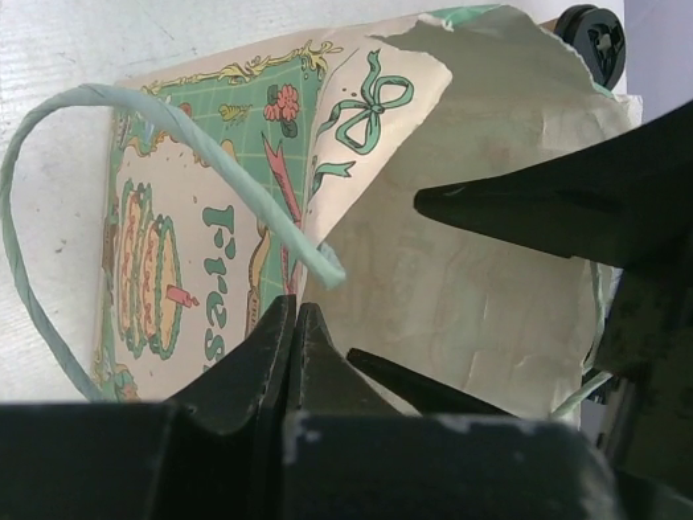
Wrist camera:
pixel <168, 265> distance from pixel <97, 249> (m) ... 0.15
pixel <597, 478> range from camera (m) ... 0.03
pixel <221, 344> camera distance (m) ... 0.18
depth at pixel <97, 249> (m) ... 0.34
camera distance difference pixel <578, 106> vs pixel <406, 72> (m) ... 0.07
pixel <168, 265> observed depth (m) ... 0.22
range to pixel <564, 134> (m) ... 0.21
direct distance pixel <406, 72>–pixel <578, 106> (m) ... 0.10
